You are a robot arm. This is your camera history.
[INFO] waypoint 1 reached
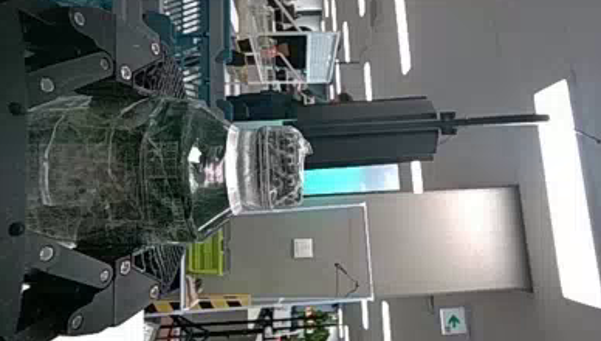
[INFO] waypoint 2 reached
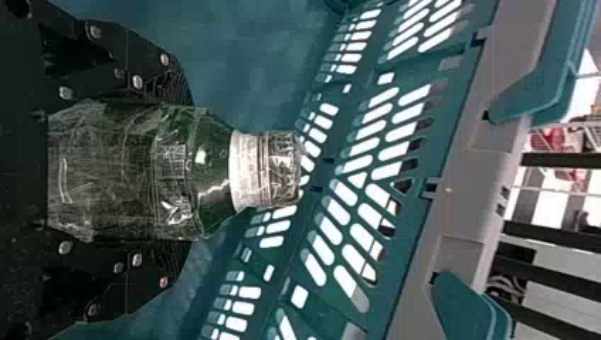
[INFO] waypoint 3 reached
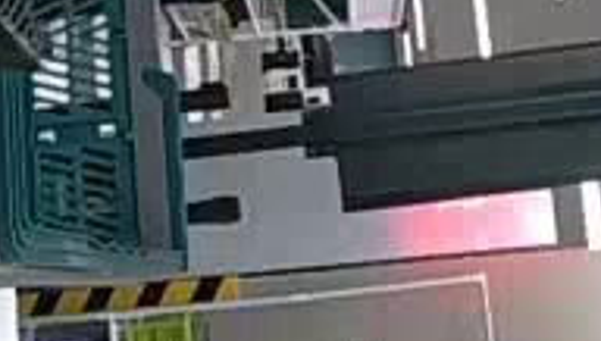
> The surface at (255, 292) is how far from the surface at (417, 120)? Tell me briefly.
Estimated: 1.00m.
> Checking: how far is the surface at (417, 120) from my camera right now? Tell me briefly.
It's about 1.55m away.
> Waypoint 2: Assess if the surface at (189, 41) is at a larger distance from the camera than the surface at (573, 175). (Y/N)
N
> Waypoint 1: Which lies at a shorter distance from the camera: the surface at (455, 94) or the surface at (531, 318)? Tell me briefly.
The surface at (531, 318) sits closer.
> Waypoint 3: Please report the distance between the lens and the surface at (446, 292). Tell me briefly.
It's 2.22m away.
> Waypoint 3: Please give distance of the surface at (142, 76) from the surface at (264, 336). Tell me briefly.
1.76m
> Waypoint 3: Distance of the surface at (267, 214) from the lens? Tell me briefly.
2.36m from the camera.
